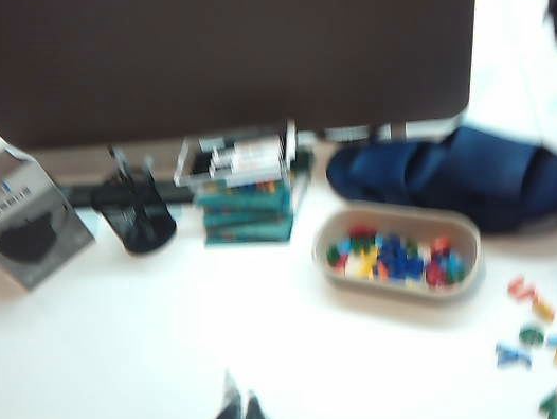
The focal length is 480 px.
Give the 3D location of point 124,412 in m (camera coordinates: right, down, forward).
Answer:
(-0.173, 0.227, 0.542)

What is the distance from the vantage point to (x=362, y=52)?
65.3cm

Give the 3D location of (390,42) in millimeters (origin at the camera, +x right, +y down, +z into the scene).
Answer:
(147, -218, 637)

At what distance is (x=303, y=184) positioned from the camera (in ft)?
2.365

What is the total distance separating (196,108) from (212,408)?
46.0 cm

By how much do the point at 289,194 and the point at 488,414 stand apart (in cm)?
36.9

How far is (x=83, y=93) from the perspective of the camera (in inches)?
31.29

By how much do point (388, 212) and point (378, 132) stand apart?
20.0 centimetres

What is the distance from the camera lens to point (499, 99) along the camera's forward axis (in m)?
0.766

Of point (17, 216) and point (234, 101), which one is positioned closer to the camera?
point (17, 216)

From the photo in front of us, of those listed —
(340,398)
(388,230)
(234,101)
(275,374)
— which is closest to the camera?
(340,398)

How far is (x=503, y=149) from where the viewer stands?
54.3 cm

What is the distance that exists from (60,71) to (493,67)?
28.01 inches

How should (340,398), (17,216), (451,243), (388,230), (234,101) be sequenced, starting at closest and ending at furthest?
(340,398)
(451,243)
(388,230)
(17,216)
(234,101)

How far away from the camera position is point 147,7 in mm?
661

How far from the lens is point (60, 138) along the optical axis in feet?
2.893

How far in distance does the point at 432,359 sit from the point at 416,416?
0.063 meters

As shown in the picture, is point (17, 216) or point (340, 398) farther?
point (17, 216)

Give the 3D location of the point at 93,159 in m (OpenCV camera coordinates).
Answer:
(-0.335, -0.090, 0.886)

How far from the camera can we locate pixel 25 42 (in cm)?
74.1

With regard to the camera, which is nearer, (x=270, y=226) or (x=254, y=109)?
(x=270, y=226)

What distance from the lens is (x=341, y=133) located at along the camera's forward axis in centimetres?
77.4

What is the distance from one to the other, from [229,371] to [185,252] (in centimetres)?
20.6
